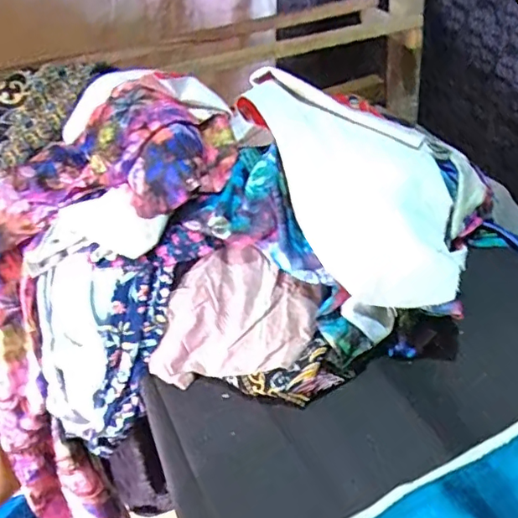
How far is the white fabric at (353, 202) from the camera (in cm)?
59.1
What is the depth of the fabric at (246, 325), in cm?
54.3
